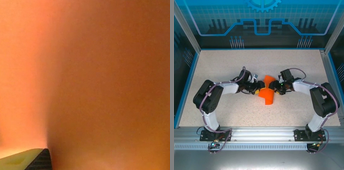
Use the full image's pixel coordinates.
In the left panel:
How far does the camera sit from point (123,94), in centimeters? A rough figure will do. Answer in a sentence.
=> Seen from the camera, point (123,94) lies at a depth of 8 centimeters.
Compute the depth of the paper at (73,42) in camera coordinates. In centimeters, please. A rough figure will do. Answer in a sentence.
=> From where the picture was taken, the paper at (73,42) is about 8 centimeters away.
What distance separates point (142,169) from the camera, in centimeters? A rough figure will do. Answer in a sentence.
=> The distance between the lens and point (142,169) is 9 centimeters.
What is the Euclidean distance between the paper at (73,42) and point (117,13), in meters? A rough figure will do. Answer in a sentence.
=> The distance of the paper at (73,42) from point (117,13) is about 0.02 meters.
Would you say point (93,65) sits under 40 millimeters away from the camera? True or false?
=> false
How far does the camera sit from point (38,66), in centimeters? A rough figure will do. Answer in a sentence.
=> The camera sees point (38,66) at a depth of 9 centimeters.
